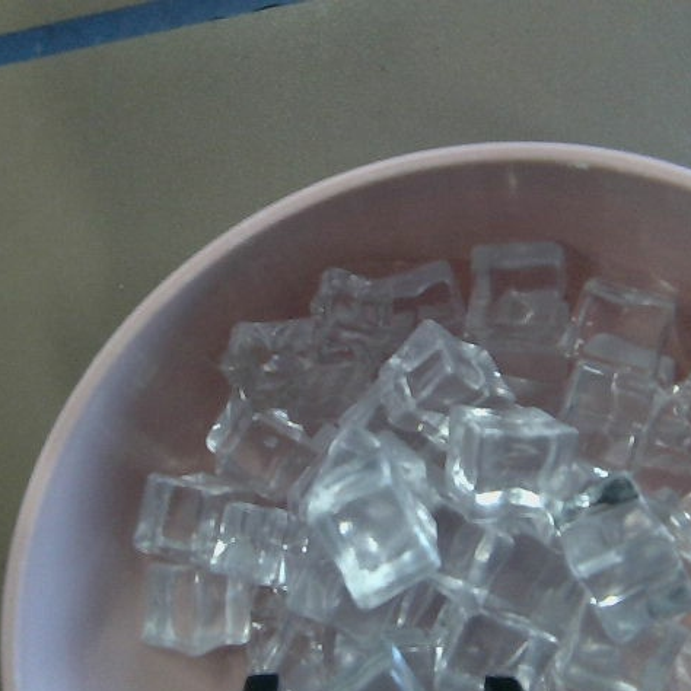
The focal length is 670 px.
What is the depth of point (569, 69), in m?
0.22
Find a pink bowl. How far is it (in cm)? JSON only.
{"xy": [661, 219], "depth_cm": 13.8}
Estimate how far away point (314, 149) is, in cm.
22.5
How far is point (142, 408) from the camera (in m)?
0.15
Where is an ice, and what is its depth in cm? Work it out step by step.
Position in the image: (197, 613)
Endpoints: (146, 606), (249, 615)
Size in the image = √((249 - 146)² + (615 - 606)²) = 103 px
Real size ≈ 2.8 cm
Depth = focal length · real size / size in the image = 670 · 2.8 / 103 = 18.2 cm
